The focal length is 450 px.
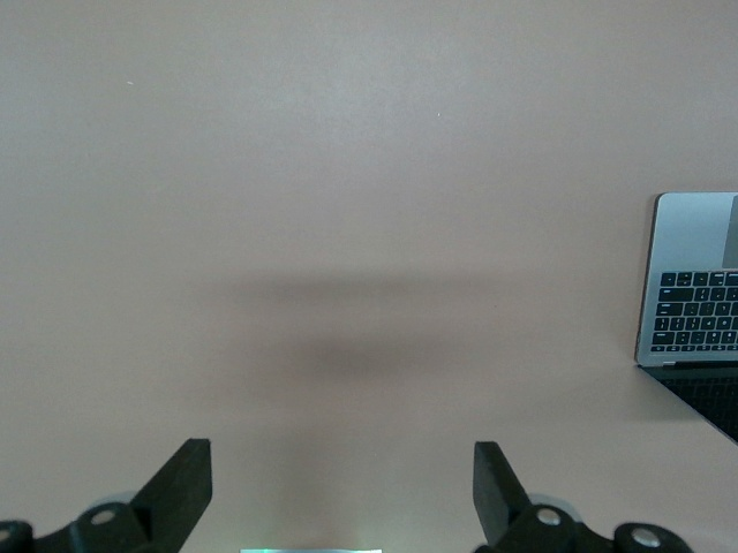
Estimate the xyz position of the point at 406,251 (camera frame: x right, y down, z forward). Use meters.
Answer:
(0.039, -0.034, 0.513)

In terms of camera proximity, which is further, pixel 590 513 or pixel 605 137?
pixel 590 513

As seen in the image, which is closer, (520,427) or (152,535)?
(152,535)

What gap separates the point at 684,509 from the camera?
0.600m

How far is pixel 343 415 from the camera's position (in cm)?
55.9

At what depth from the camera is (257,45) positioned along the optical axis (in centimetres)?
46.0

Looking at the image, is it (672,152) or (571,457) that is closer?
(672,152)

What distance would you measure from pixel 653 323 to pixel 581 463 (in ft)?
0.672

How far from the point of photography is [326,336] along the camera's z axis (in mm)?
535

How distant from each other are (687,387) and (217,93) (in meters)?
0.617

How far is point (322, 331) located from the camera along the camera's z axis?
21.00 inches

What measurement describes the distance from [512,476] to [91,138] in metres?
0.535

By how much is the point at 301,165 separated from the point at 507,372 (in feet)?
1.142

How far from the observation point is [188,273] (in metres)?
0.515

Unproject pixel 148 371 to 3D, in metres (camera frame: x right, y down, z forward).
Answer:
(-0.274, 0.110, 0.542)

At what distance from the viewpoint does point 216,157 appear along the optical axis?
1.593 ft

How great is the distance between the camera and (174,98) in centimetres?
47.1
